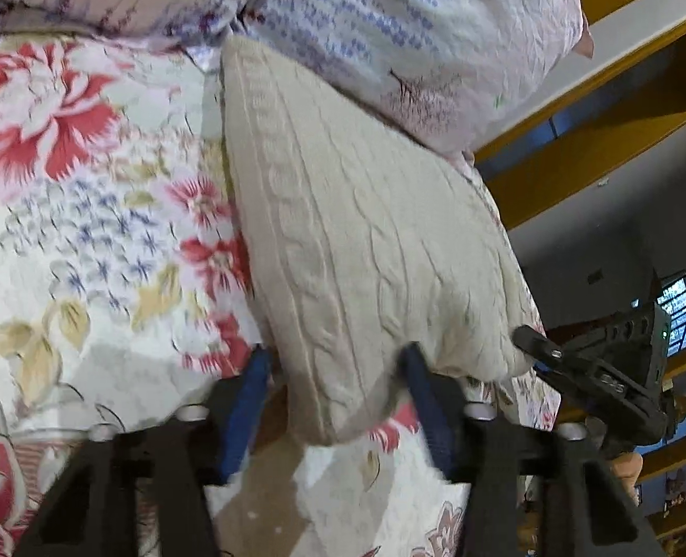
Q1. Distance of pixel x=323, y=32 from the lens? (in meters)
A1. About 0.219 meters

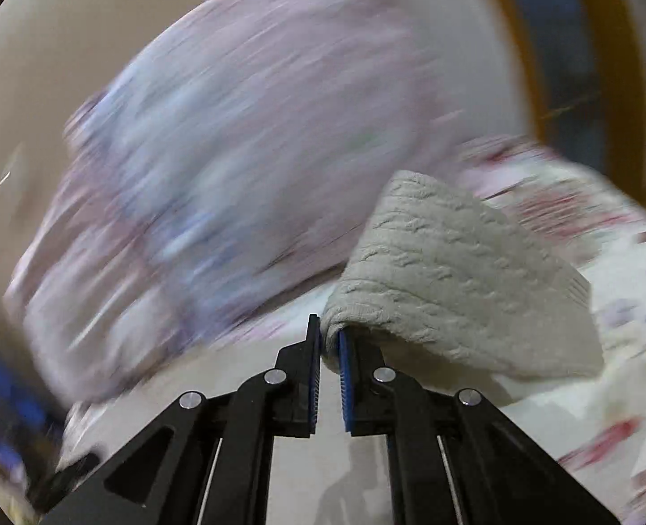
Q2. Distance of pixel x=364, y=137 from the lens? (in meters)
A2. About 0.225 meters

